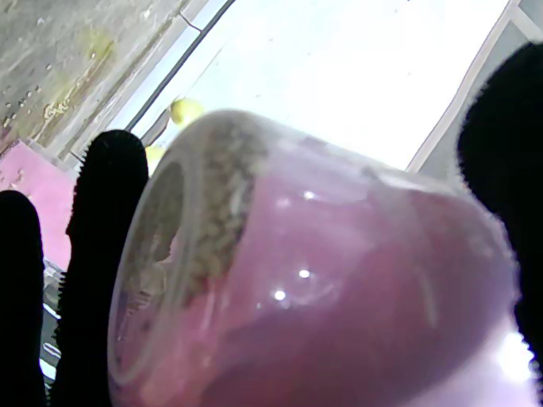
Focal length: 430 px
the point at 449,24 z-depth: 668 millimeters
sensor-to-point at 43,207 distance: 245 millimeters
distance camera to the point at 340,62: 605 millimeters
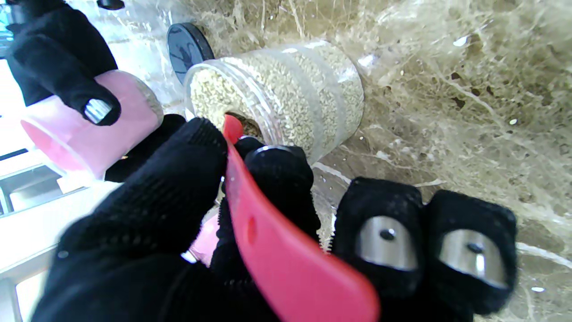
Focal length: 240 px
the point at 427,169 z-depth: 161 millimeters
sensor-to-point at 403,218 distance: 64 millimeters
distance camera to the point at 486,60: 117 millimeters
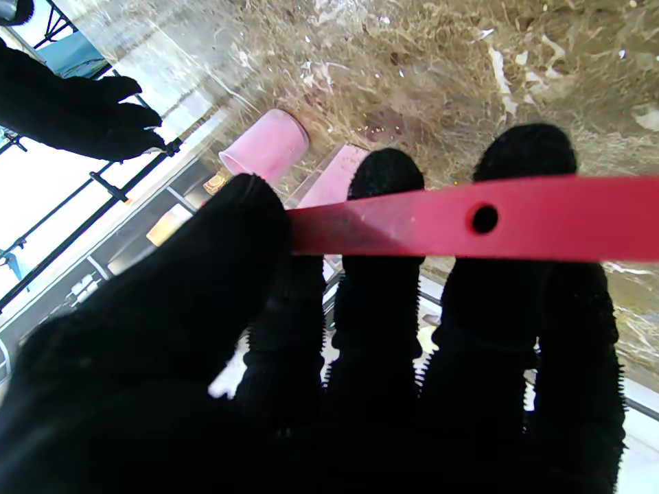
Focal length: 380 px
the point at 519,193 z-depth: 62 millimeters
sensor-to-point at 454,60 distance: 206 millimeters
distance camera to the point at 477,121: 230 millimeters
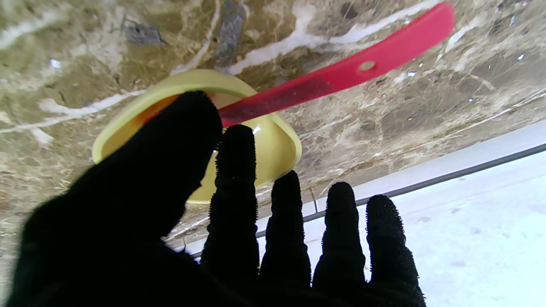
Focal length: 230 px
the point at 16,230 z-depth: 238 millimeters
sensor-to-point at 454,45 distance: 153 millimeters
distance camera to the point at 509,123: 271 millimeters
